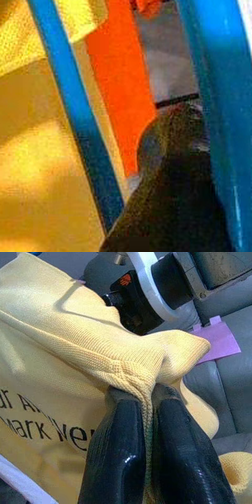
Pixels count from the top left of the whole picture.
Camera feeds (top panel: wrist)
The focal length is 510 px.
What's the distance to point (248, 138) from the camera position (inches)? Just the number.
2.4
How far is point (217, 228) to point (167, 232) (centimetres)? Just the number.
0.6
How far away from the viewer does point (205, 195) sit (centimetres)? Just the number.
6.7
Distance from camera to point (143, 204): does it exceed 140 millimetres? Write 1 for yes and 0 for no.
0
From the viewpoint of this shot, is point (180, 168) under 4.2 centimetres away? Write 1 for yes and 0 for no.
0
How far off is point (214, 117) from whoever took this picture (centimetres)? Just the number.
6.2
